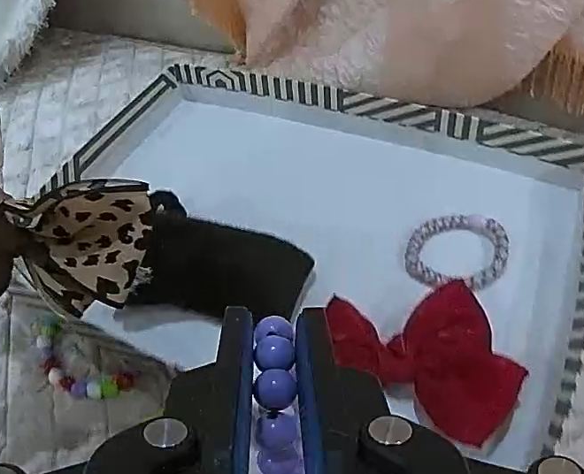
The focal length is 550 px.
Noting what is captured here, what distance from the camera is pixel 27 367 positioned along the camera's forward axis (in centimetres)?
29.6

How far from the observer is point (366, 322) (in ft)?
0.862

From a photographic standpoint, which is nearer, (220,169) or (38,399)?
(38,399)

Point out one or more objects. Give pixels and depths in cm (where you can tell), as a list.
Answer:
- pale hair tie (457, 250)
- red bow (443, 361): 24.6 cm
- tray (580, 259): 28.0 cm
- multicolour bead bracelet (80, 386)
- purple bead bracelet (277, 383)

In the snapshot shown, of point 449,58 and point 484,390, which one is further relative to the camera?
point 449,58

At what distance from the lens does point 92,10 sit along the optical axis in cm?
59.0

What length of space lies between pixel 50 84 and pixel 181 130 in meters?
0.200

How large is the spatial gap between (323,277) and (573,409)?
0.522 feet

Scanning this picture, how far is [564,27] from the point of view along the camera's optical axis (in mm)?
304

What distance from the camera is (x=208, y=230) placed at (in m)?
0.293

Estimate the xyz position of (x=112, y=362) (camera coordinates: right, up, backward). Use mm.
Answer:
(-100, -72, -294)

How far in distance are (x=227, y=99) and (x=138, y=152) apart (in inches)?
3.27

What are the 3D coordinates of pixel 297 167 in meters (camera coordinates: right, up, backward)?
(0.004, 0.048, -0.377)

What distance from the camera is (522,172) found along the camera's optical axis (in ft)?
1.138

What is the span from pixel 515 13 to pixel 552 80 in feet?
0.197

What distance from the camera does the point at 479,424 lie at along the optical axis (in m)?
0.224

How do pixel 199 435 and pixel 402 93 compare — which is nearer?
pixel 199 435

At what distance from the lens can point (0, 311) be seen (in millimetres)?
325
